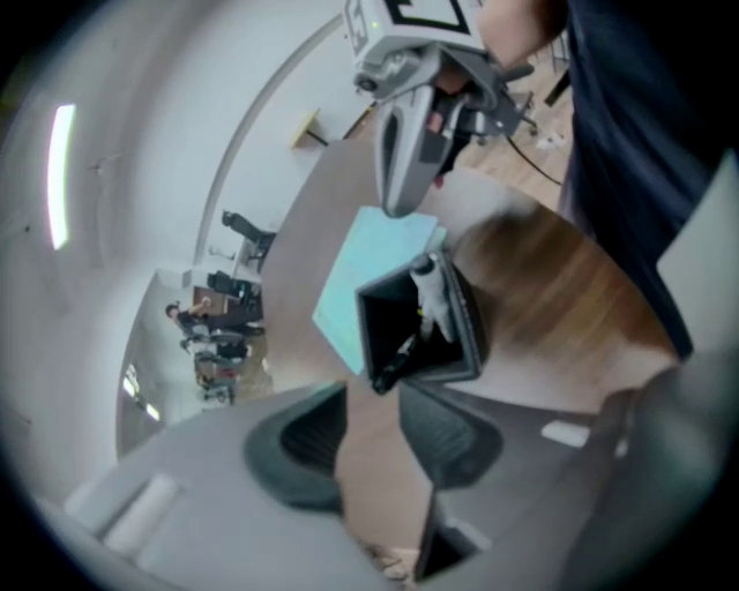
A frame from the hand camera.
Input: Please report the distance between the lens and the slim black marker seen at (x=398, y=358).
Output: 13.9 centimetres
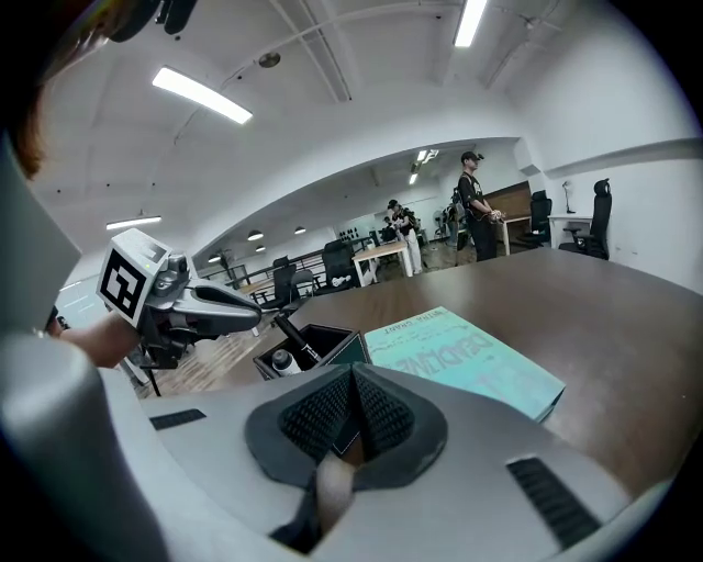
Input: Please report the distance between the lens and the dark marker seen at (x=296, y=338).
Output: 18.5 centimetres
